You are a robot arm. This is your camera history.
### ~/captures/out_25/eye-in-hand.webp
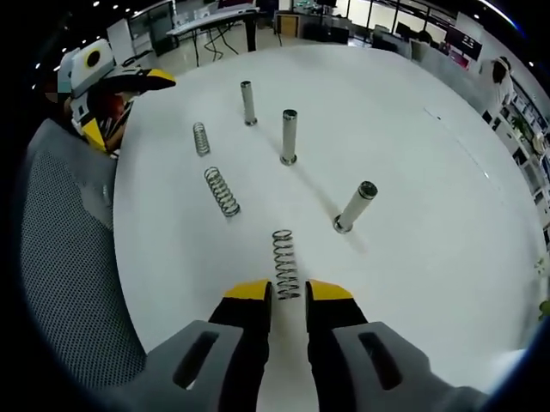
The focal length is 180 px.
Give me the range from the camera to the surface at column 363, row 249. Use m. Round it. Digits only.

0.14

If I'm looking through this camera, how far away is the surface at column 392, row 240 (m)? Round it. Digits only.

0.14

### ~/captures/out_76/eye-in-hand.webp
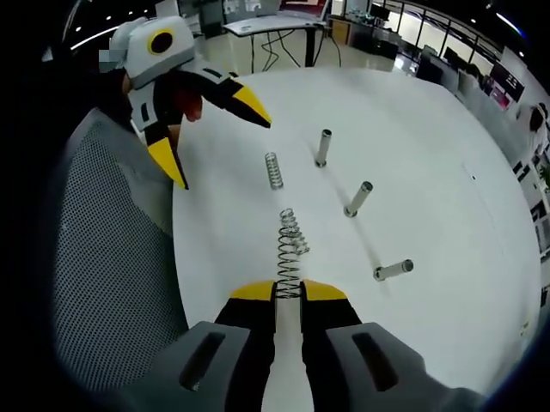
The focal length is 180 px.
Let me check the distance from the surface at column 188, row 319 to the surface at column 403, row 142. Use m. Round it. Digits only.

0.44

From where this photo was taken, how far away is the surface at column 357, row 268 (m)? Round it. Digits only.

0.18

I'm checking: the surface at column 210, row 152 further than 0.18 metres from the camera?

yes

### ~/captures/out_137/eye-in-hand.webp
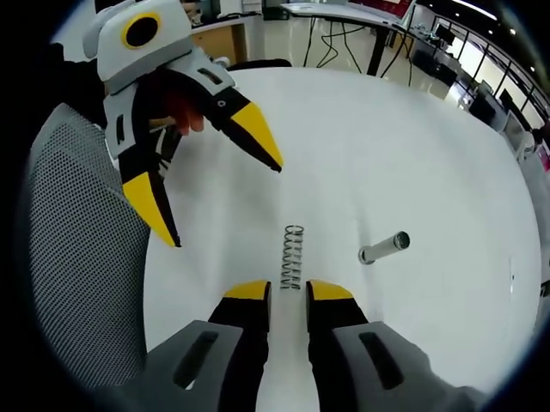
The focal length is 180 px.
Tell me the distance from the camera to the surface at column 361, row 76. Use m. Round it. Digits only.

0.29

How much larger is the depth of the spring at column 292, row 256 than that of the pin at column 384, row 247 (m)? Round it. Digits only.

0.04

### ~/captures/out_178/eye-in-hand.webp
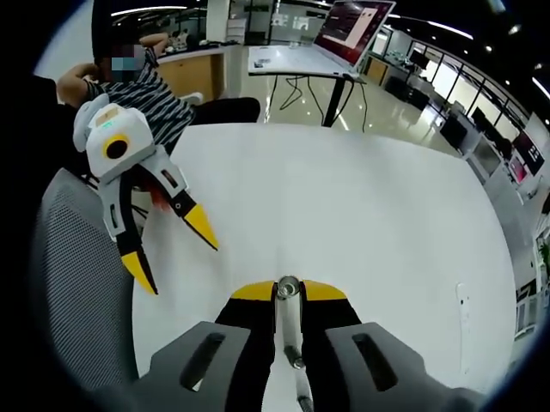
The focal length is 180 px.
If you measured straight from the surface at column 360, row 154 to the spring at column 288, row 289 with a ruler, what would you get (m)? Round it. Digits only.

0.36

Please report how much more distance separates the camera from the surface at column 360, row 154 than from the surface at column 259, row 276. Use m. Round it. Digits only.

0.16

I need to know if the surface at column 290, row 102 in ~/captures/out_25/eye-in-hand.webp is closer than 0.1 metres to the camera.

no

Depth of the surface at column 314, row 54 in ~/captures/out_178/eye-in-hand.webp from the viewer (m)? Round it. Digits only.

0.40

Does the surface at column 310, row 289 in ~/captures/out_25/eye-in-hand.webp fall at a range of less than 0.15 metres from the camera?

yes

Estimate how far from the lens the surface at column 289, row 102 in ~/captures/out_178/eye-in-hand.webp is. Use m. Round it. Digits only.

2.02

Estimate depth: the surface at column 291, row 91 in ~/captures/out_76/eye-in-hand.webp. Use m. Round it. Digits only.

0.36

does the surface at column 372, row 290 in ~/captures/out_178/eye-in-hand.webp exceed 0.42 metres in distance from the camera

no

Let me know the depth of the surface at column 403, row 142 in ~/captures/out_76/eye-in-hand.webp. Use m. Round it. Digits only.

0.28

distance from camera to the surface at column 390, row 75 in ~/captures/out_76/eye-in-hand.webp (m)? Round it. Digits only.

0.45

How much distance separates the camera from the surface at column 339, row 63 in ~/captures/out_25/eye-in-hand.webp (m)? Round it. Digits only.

0.36

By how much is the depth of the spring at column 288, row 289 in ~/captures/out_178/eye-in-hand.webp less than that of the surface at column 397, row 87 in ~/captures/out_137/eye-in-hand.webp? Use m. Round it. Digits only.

0.16

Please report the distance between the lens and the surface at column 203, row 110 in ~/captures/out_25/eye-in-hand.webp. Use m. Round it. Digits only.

0.24

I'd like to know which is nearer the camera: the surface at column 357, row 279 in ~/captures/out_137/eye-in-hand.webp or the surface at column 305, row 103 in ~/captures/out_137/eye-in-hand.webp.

surface at column 357, row 279 in ~/captures/out_137/eye-in-hand.webp

